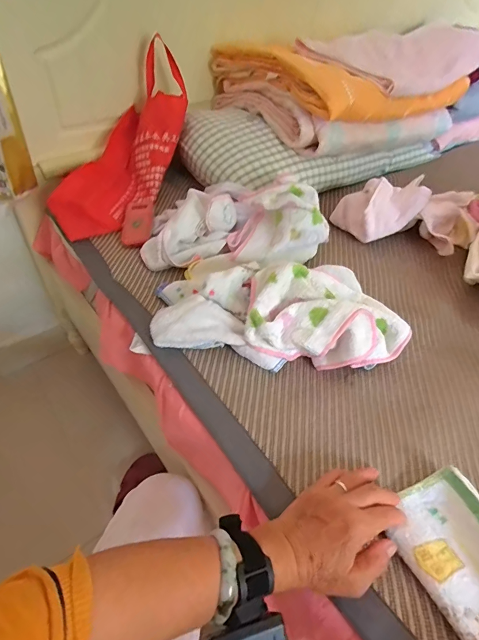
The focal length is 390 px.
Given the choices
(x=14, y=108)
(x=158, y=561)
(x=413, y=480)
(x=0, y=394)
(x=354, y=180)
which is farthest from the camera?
(x=0, y=394)

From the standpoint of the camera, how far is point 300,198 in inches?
26.73

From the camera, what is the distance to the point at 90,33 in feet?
2.46

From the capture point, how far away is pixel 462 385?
21.43 inches

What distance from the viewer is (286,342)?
542 millimetres

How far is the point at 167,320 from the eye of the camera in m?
0.56

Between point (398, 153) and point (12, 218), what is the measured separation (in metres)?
0.90

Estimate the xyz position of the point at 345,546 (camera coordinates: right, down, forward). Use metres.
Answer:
(0.098, 0.211, 0.360)

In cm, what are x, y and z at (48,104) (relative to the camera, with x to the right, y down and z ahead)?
(-36.0, -40.5, 72.7)

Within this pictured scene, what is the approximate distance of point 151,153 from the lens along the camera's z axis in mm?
810

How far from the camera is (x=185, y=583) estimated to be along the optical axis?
31.0 cm

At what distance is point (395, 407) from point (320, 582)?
247 millimetres

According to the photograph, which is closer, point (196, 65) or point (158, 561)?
point (158, 561)

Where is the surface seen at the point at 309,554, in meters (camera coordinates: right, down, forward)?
(0.065, 0.219, 0.361)

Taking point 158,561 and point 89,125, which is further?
point 89,125

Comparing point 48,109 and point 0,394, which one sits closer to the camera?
point 48,109

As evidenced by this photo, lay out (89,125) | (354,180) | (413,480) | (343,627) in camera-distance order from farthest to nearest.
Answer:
(354,180)
(89,125)
(413,480)
(343,627)

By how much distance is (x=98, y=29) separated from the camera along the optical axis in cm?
75.9

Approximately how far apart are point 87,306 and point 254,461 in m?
0.76

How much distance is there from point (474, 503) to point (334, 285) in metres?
0.34

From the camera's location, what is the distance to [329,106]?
72.3 centimetres

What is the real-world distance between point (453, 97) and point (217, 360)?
904mm

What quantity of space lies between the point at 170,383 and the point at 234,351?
10.3 centimetres
